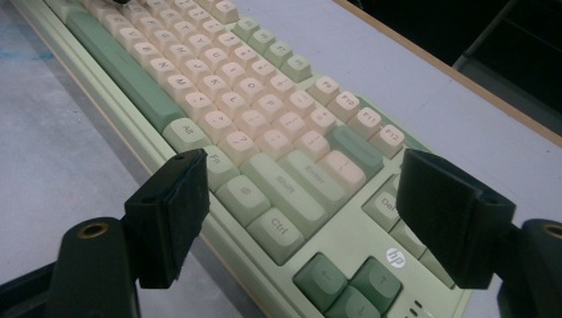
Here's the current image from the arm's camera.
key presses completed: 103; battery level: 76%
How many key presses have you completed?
103 key presses
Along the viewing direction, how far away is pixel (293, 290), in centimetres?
~12.2 centimetres.
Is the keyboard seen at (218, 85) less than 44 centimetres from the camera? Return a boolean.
True
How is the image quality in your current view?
The picture is somewhat dim and slightly soft, but many of the larger details are still clear.
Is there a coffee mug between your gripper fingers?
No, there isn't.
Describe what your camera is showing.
A green and cream keyboard lies on a pale grey surface, with two black gripper fingers in the foreground.
